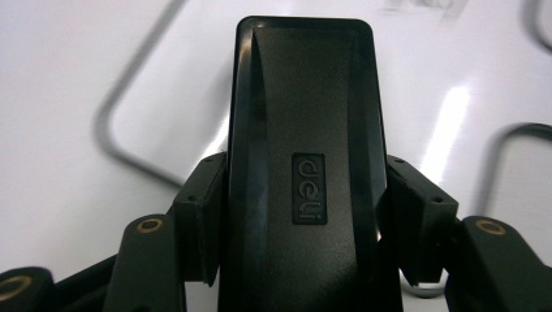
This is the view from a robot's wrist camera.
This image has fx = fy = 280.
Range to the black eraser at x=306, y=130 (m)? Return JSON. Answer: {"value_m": 0.082}
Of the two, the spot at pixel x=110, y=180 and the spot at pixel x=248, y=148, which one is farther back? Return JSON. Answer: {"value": "spot at pixel x=110, y=180"}
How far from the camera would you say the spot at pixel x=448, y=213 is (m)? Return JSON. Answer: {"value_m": 0.062}
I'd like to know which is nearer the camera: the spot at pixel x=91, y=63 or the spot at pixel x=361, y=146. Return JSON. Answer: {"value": "spot at pixel x=361, y=146"}
